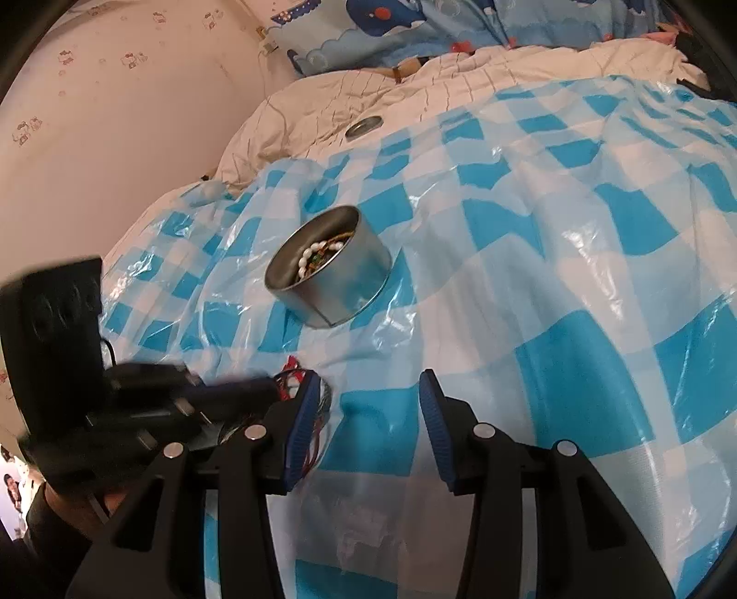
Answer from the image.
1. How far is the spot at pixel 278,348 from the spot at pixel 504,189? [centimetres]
About 22.9 centimeters.
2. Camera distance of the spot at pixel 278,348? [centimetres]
About 23.7 centimeters.
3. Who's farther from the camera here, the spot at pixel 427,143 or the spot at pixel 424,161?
The spot at pixel 427,143.
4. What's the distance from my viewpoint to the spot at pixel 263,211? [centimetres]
About 32.3 centimeters.
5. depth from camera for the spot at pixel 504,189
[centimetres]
About 19.0 centimeters.
